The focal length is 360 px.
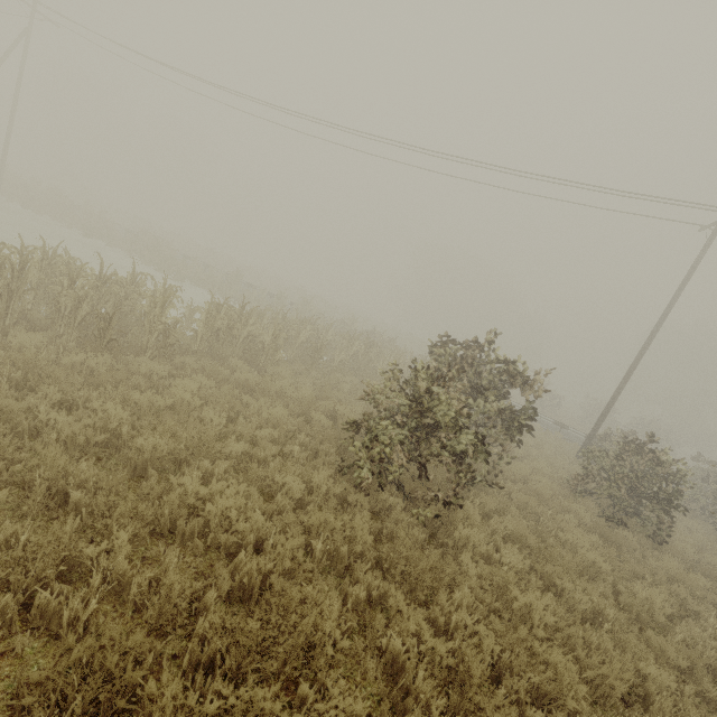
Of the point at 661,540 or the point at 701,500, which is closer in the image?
the point at 661,540

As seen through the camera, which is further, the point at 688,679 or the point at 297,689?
the point at 688,679

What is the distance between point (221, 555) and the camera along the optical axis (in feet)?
13.9

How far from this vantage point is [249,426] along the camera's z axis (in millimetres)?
7109

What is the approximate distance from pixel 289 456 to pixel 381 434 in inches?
76.1

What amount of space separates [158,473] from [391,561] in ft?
11.9

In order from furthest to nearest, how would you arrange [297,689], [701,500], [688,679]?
1. [701,500]
2. [688,679]
3. [297,689]

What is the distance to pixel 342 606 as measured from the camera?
4.35 m

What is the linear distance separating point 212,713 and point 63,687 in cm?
100

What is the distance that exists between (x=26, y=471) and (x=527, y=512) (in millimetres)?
10237

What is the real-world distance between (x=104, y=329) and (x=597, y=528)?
12250 millimetres

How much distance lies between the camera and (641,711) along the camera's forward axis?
14.6 feet

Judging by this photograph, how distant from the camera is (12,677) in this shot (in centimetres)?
261

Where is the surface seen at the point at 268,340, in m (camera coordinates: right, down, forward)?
(-2.82, -0.58, 11.21)

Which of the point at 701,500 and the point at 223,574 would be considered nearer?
the point at 223,574

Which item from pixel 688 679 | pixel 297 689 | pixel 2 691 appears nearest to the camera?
pixel 2 691

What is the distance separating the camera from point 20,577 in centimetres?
295

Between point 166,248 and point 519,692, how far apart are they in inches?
1149

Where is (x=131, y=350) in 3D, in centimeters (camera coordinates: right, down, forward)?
(-519, -19, 820)

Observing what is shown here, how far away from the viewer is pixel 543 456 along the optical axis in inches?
610

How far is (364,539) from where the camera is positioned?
4902 millimetres
